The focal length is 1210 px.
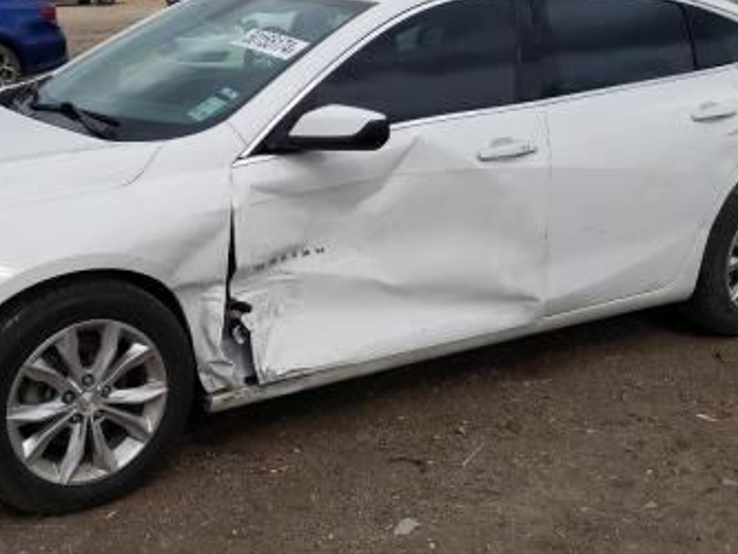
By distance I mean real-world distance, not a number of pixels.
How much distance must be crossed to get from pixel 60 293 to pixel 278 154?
2.72ft

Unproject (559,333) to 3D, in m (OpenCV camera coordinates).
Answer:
(0.84, 0.25, 5.38)

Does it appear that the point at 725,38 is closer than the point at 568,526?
No

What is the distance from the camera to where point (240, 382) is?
3871 mm

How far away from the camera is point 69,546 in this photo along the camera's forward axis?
349 cm

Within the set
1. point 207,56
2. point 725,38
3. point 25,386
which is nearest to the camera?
point 25,386

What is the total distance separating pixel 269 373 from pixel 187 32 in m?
1.48

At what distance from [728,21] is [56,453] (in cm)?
327

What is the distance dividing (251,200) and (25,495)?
1.12m

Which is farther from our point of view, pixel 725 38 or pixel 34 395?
pixel 725 38

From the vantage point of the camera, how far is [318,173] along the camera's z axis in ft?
12.8

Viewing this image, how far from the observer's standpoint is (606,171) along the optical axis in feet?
15.0

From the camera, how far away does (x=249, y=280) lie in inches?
150

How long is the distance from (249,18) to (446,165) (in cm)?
94

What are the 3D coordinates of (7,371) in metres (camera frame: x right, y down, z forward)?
(-1.02, 0.27, 3.39)

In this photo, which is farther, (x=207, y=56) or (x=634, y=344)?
(x=634, y=344)

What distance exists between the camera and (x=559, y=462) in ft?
13.6

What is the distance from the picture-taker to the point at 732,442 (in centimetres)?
433

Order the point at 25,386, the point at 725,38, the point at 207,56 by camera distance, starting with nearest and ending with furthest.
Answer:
1. the point at 25,386
2. the point at 207,56
3. the point at 725,38

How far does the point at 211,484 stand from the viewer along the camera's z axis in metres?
3.90

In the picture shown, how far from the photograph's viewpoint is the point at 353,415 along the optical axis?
14.6ft

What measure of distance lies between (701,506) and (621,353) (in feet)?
4.47

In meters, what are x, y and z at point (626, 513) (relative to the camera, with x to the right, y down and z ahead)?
(0.80, 0.73, 3.80)
